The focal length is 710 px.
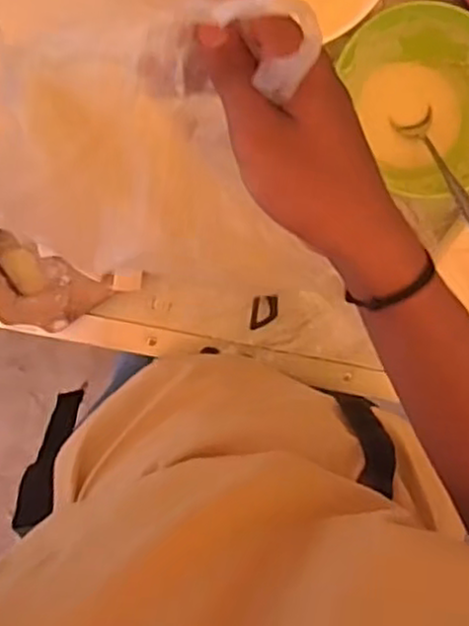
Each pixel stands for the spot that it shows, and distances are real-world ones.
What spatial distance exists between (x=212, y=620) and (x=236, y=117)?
0.20m

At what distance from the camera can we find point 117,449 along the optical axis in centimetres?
46.9

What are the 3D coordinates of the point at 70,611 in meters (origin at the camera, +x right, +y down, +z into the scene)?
(-0.062, 0.115, 0.295)

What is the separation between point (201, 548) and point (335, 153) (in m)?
0.18

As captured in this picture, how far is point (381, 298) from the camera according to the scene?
30.3 cm

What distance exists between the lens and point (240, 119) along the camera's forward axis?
0.29m

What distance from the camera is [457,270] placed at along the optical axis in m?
0.57

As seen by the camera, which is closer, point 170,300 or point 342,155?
point 342,155

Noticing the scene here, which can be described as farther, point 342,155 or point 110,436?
point 110,436

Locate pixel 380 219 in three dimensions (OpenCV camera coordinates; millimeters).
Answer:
(61, -39, 286)

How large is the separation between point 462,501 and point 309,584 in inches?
3.81

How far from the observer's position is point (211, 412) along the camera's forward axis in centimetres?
47.8

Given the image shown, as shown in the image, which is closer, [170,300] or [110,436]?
[110,436]

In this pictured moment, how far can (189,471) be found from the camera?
380 millimetres

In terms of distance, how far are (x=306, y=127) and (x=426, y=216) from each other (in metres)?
0.34

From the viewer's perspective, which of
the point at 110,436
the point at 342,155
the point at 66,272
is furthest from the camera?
the point at 66,272

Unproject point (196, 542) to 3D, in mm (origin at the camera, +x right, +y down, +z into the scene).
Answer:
(-15, 100, 325)

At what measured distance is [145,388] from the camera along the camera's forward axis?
0.52 metres

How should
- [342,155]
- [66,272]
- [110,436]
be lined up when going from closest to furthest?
[342,155] < [110,436] < [66,272]

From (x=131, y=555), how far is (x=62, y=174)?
0.17m

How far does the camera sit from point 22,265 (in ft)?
2.02

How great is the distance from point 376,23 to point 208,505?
0.39 meters

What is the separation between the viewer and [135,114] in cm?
30.5
